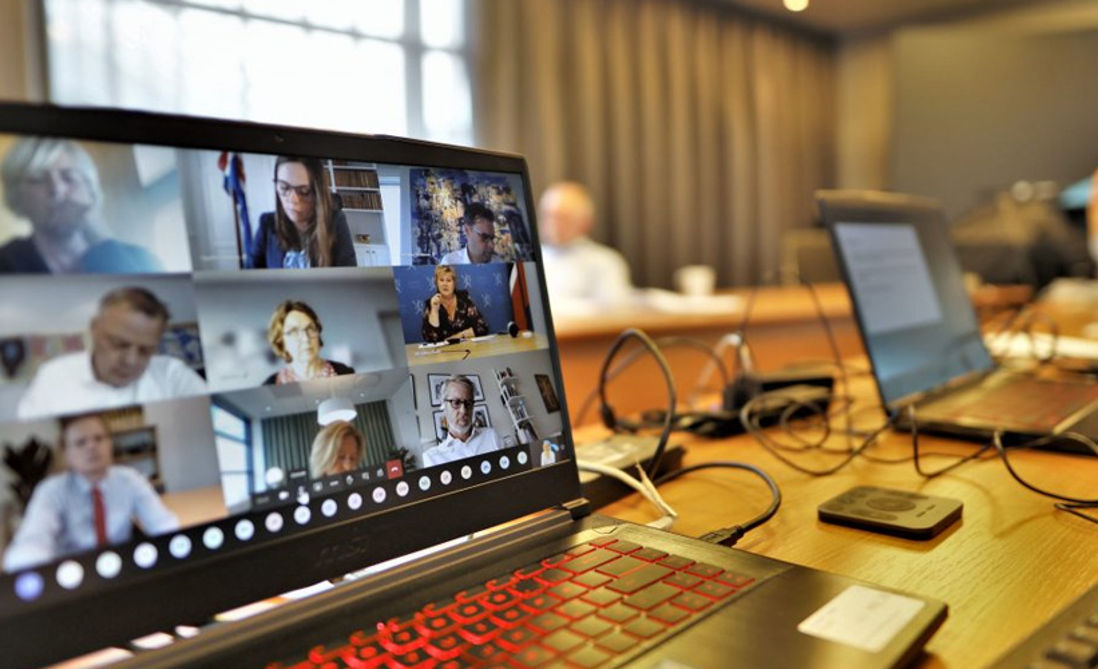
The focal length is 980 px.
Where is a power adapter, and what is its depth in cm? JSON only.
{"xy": [772, 384], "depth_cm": 105.6}
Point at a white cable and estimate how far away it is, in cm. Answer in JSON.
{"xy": [638, 487], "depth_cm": 76.4}
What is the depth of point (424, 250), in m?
0.653
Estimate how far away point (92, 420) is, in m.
0.527
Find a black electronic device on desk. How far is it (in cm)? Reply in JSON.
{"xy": [892, 511], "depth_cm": 72.3}
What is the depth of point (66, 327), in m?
0.527
